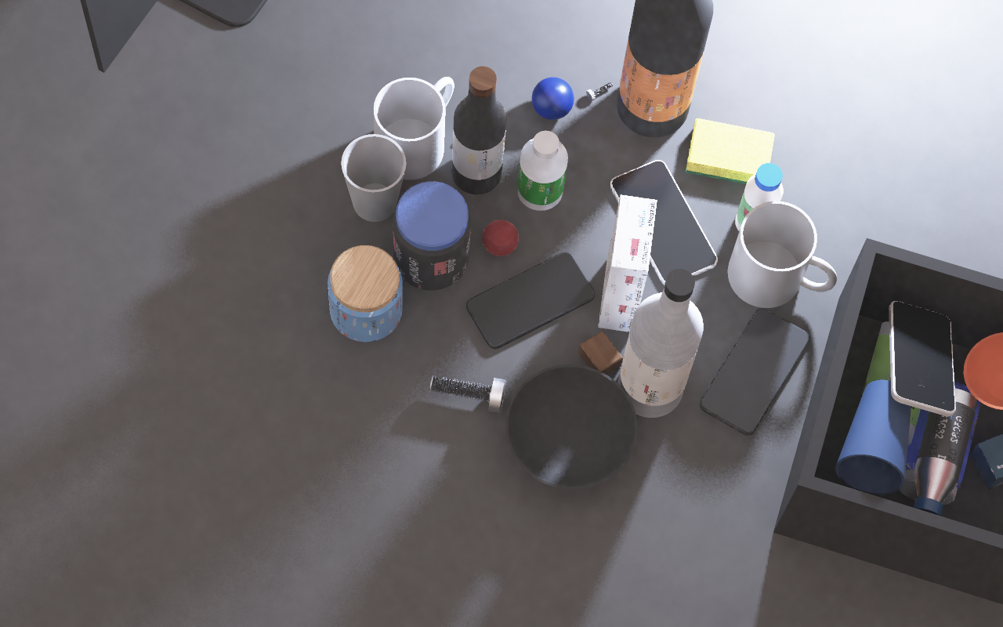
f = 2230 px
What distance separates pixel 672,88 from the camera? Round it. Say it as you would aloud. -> Two hundred fifty-seven centimetres
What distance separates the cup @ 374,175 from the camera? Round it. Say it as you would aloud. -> Two hundred sixty-two centimetres
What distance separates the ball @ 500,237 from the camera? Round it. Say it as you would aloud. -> Two hundred fifty-seven centimetres
